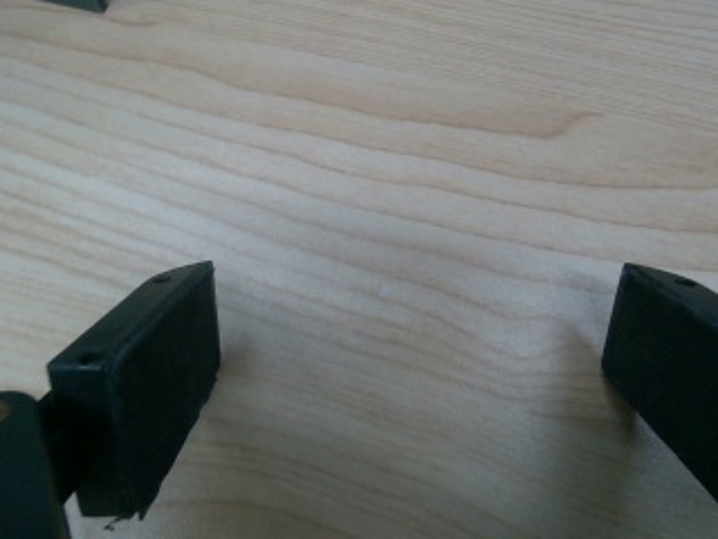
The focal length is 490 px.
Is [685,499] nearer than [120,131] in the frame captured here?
Yes

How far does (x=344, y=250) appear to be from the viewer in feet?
0.373

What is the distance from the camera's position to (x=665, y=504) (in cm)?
8.8

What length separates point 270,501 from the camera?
90mm

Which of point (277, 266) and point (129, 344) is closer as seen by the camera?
point (129, 344)

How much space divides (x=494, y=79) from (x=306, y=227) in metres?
0.072

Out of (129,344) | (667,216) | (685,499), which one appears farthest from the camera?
(667,216)

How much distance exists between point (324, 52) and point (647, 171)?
9.6 centimetres

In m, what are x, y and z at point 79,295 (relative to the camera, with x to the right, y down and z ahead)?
(-0.063, 0.006, 0.110)

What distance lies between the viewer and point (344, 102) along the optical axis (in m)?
0.136

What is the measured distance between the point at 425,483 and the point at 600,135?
9.9 centimetres

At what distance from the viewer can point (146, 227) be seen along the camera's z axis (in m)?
0.118

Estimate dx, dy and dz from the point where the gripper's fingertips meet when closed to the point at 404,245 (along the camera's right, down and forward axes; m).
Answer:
(0.001, -0.012, 0.002)

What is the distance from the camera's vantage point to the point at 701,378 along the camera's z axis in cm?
6.8

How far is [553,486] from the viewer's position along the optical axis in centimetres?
9.0

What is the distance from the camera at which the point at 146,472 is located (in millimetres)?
67

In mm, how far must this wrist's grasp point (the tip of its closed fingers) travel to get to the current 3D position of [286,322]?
27

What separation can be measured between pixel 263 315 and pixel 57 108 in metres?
0.090

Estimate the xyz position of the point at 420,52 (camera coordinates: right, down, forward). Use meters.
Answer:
(0.018, -0.065, 0.145)

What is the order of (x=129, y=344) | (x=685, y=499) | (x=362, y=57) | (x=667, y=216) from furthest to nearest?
1. (x=362, y=57)
2. (x=667, y=216)
3. (x=685, y=499)
4. (x=129, y=344)

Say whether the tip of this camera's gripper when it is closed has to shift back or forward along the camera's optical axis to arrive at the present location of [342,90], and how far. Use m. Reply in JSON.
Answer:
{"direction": "forward", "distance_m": 0.026}

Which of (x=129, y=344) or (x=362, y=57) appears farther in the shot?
(x=362, y=57)

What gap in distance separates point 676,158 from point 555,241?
44mm

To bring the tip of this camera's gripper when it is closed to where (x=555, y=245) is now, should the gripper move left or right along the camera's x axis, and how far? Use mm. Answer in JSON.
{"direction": "right", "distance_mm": 36}

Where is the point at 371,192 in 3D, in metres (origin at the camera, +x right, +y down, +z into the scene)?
(0.003, -0.019, 0.121)

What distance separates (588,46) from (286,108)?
9.3 cm

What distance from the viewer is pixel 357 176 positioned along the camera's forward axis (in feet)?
0.406
